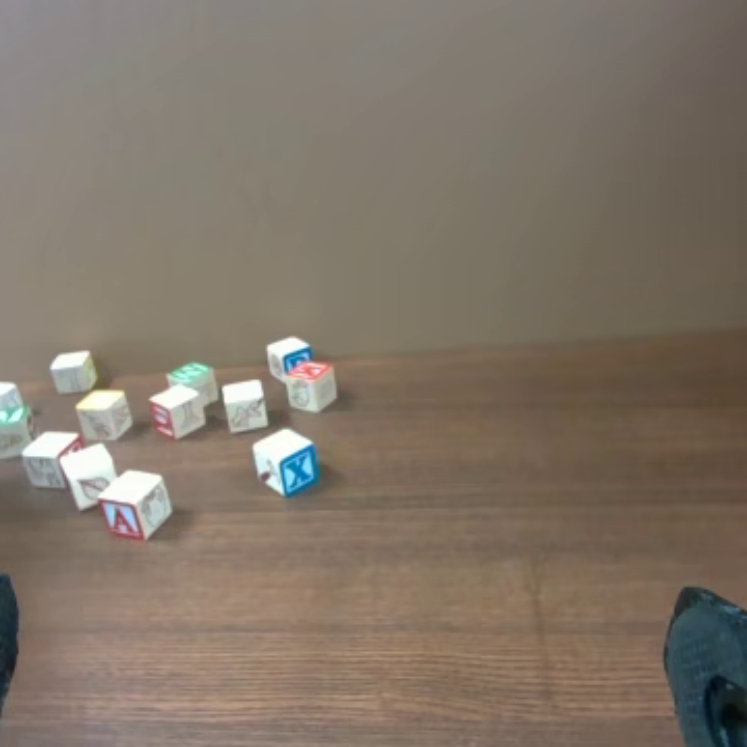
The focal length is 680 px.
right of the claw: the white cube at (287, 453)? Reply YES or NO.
NO
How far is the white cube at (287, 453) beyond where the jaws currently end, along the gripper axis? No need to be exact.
about 31 cm
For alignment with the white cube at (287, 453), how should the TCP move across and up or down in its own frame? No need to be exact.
left by 4 cm, down by 16 cm
